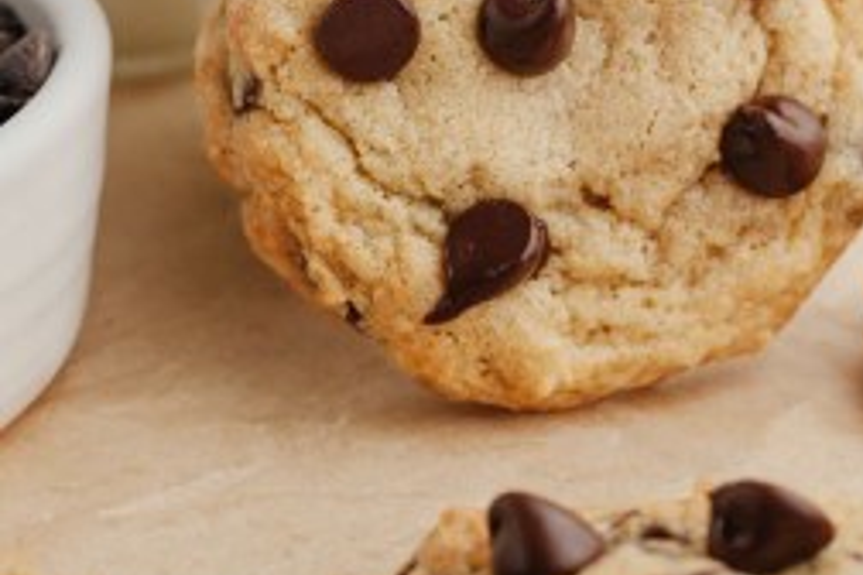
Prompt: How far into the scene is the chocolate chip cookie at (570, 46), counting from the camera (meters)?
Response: 0.420

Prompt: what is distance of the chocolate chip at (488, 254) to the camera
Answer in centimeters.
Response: 41.2

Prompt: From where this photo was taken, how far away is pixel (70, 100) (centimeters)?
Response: 40.6

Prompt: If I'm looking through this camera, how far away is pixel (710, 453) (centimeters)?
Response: 41.7

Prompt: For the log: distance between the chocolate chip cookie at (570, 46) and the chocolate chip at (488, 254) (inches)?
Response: 0.9

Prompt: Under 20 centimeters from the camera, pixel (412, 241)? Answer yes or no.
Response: no

